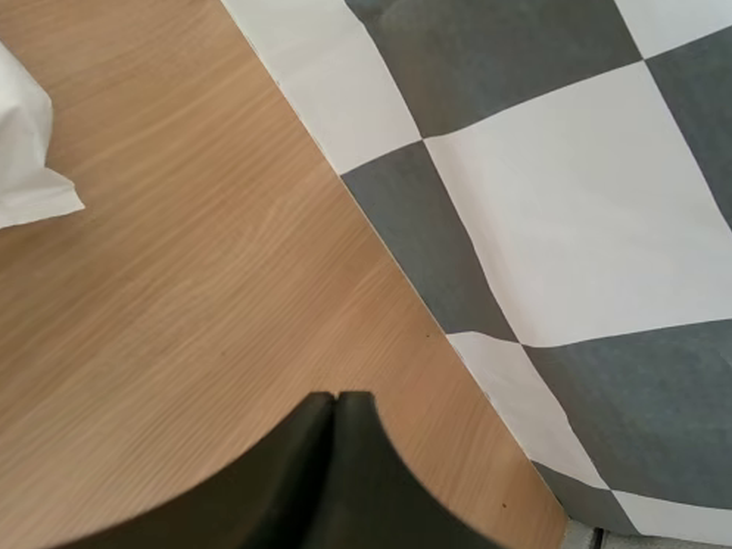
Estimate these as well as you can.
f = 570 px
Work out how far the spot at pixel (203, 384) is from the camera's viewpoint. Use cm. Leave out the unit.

33.1

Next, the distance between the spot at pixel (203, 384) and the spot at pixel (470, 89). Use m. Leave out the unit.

0.220

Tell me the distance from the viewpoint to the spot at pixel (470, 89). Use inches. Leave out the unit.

11.6

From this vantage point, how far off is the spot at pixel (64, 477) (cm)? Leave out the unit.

27.9

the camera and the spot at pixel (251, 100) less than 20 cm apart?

No.

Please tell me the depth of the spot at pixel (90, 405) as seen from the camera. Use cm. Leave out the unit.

29.1

